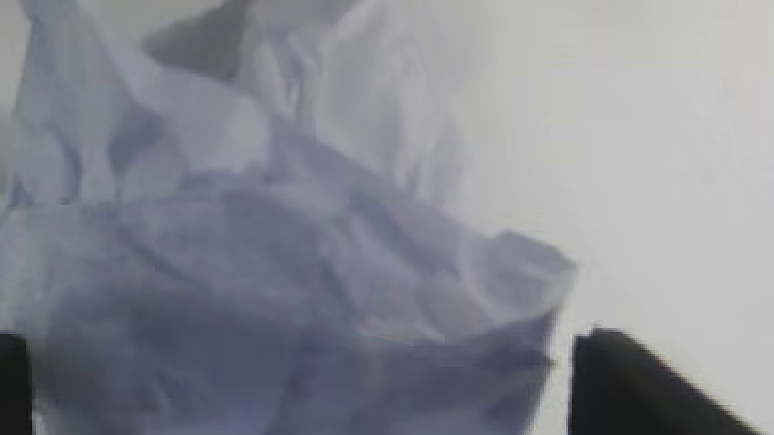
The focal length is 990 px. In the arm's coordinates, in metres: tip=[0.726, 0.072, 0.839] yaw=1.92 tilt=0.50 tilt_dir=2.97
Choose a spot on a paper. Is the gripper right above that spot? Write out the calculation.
Paper: at (291, 365)
Spot straight below the gripper: (303, 400)
Gap right in the picture ~ -0.004 m
Gap up in the picture ~ 0.006 m
Picture right, in the arm's axes = (cos(yaw), sin(yaw)) = (cos(1.92), sin(1.92)) = (-0.342, 0.940)
Picture up, in the arm's axes = (-sin(yaw), cos(yaw)) = (-0.940, -0.342)
Move = gap right * picture right + gap up * picture up = -0.004 * (-0.342, 0.940) + 0.006 * (-0.940, -0.342) = (-0.004, -0.006) m
Target = tip + move = (0.726, 0.072) + (-0.004, -0.006) = (0.722, 0.066) m
Length of the move = sqrt((-0.004)**2 + (-0.006)**2) = 0.007 m
Lined up (within 0.02 m)? 0.007 < 0.02, so yes
